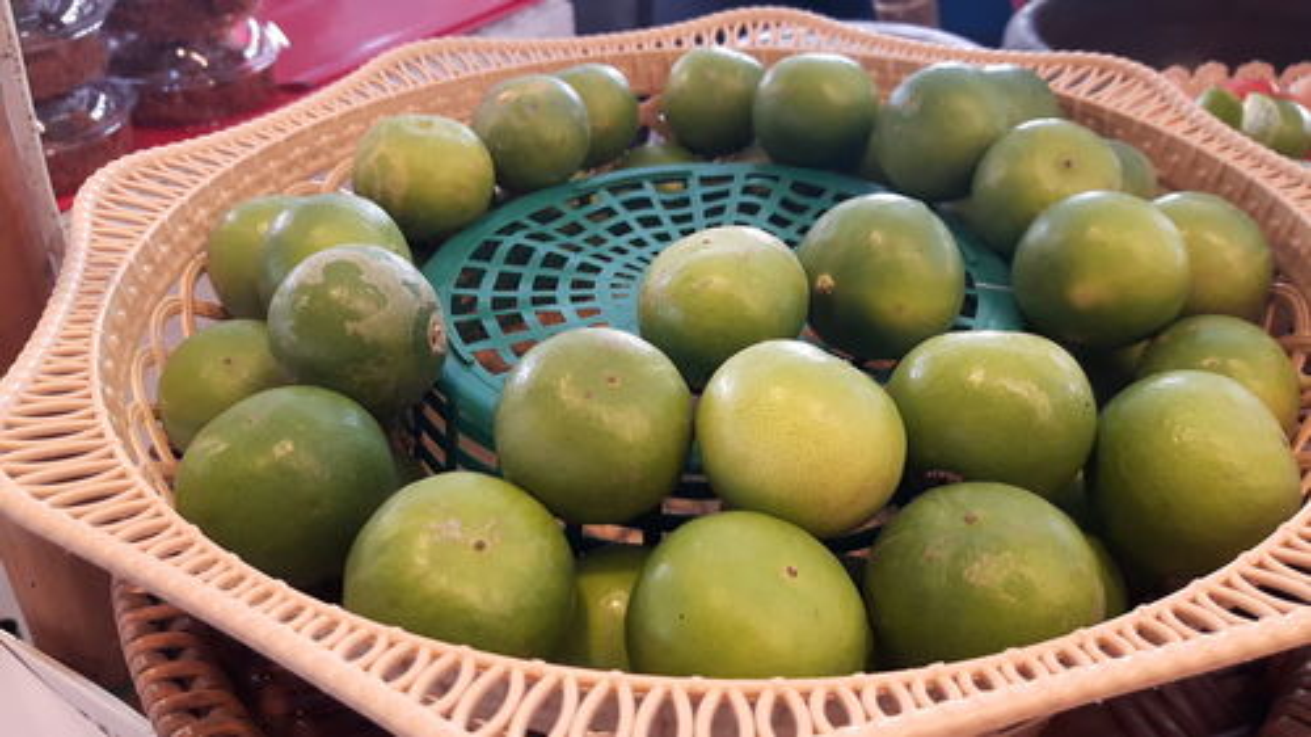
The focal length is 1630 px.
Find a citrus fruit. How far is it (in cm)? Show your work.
Pixel: (979, 575)
Endpoints: (866, 594), (1094, 557)
Size in pixels = √((1094 - 866)² + (594 - 557)²) = 231 px
Real size ≈ 6.3 cm
Depth = focal length · real size / size in pixels = 1630 · 6.3 / 231 = 44.5 cm
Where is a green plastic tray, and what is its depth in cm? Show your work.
Pixel: (609, 263)
Endpoints: (447, 316), (950, 221)
Size in pixels = √((950 - 447)² + (316 - 221)²) = 512 px
Real size ≈ 18.7 cm
Depth = focal length · real size / size in pixels = 1630 · 18.7 / 512 = 59.5 cm
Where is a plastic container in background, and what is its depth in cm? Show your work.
Pixel: (200, 74)
Endpoints: (116, 74), (276, 59)
Size in pixels = √((276 - 116)² + (74 - 59)²) = 161 px
Real size ≈ 8.7 cm
Depth = focal length · real size / size in pixels = 1630 · 8.7 / 161 = 88.1 cm
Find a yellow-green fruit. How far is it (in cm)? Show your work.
Pixel: (745, 604)
Endpoints: (633, 596), (863, 612)
Size in pixels = √((863 - 633)² + (612 - 596)²) = 231 px
Real size ≈ 6.1 cm
Depth = focal length · real size / size in pixels = 1630 · 6.1 / 231 = 43.0 cm
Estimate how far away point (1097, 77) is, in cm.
69.6
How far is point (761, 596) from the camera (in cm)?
42.7
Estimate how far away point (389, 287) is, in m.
0.50
